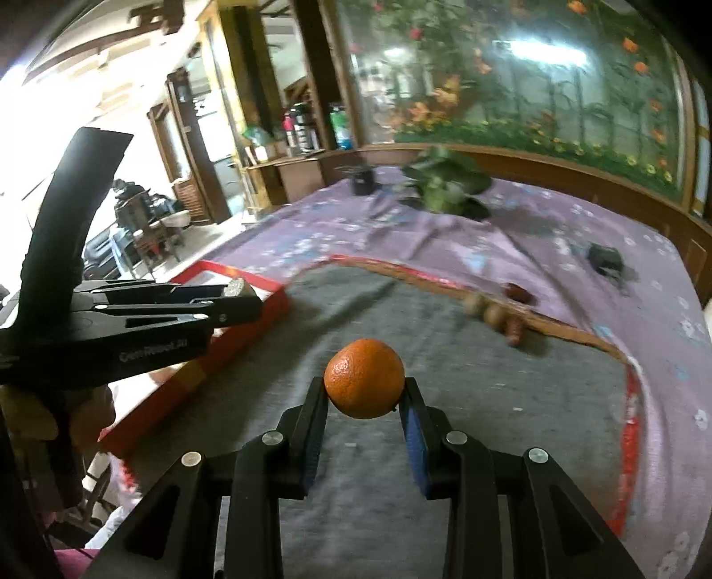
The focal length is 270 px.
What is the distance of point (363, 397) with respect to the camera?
3.94 inches

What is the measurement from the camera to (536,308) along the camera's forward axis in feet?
0.765

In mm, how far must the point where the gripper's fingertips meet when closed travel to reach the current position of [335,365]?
29

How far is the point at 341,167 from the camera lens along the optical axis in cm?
146.2

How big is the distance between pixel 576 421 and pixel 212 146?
4.715 m

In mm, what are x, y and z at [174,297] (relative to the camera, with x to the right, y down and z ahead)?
(-125, -13, 155)

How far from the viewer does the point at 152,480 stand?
6.03 inches

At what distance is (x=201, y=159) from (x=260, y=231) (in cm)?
357.7

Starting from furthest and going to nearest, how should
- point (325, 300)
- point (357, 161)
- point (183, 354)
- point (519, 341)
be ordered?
point (357, 161) > point (325, 300) > point (519, 341) > point (183, 354)

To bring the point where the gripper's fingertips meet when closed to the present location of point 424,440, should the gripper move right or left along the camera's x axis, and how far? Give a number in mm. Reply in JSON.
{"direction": "right", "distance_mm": 19}

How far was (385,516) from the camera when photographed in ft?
0.443

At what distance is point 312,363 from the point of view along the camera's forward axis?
237 millimetres

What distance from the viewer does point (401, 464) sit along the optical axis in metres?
0.160

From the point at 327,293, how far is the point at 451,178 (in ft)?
0.879

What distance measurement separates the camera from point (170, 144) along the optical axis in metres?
3.092

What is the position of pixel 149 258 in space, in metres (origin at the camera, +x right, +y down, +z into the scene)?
(-2.594, -0.722, 2.624)

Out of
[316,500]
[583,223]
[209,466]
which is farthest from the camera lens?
[583,223]

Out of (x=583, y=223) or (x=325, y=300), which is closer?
(x=325, y=300)

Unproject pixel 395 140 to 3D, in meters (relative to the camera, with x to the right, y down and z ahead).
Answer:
(0.202, -0.971, 1.286)

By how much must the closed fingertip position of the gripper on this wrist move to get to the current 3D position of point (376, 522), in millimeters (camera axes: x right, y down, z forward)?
(10, 88, 3)

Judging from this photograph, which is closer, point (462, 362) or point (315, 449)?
point (315, 449)

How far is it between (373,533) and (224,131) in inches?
111.87

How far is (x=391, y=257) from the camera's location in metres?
0.351

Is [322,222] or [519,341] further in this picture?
[322,222]

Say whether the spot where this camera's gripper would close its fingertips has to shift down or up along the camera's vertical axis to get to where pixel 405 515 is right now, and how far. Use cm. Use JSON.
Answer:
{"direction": "down", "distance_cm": 8.4}

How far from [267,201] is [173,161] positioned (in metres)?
3.080

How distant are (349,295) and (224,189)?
165.60 inches
